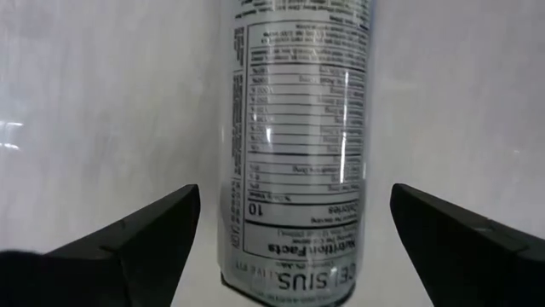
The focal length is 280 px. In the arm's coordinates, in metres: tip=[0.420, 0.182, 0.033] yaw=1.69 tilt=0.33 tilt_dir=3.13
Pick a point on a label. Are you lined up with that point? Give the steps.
Label: at (296, 146)
Going straight down, the gripper lands at: (299, 201)
Offset right in the image ≈ -0.004 m
Offset up in the image ≈ 0.022 m
Image right, in the arm's axes = (cos(yaw), sin(yaw)) = (cos(1.69), sin(1.69)) = (-0.119, 0.993)
Image up, in the arm's axes = (-sin(yaw), cos(yaw)) = (-0.993, -0.119)
Move = offset right * image right + offset up * image up = -0.004 * (-0.119, 0.993) + 0.022 * (-0.993, -0.119) = (-0.021, -0.007) m
Goal = tip + move = (0.420, 0.182) + (-0.021, -0.007) = (0.399, 0.175) m
Distance to move = sqrt((-0.021)^2 + (-0.007)^2) = 0.022 m
Lined up (within 0.02 m)? 0.022 >= 0.02, so no
